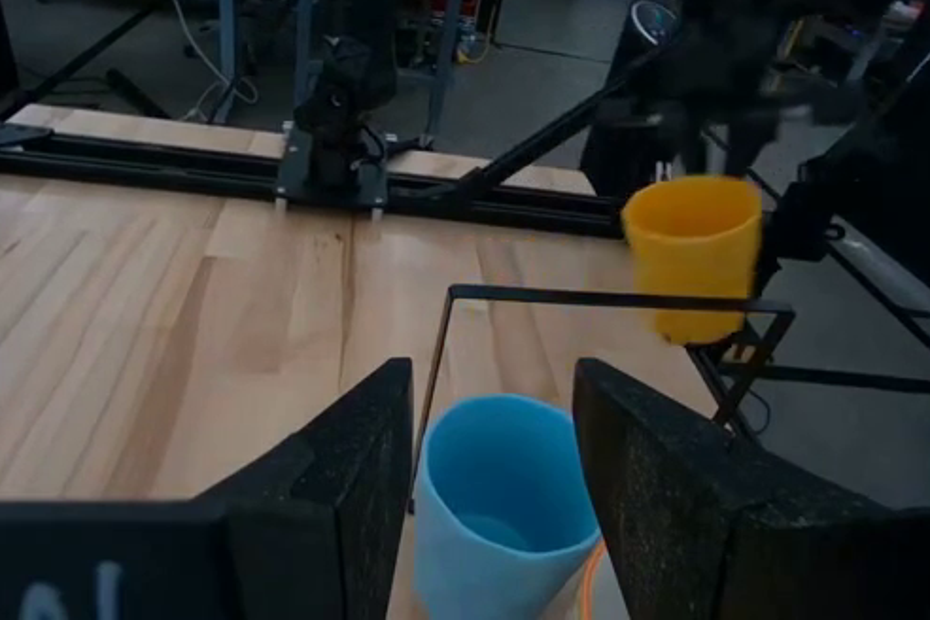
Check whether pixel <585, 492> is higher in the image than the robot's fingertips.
no

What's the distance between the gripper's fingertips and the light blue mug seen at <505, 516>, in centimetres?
27.4 centimetres

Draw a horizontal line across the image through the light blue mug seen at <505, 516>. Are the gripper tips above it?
yes

